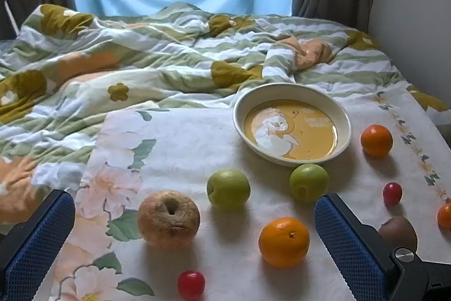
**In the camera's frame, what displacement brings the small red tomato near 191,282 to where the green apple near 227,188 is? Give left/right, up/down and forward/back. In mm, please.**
right by 42, up by 86, forward by 72

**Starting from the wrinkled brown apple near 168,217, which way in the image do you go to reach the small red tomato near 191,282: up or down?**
down

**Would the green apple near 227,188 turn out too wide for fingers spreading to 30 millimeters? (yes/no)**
Yes

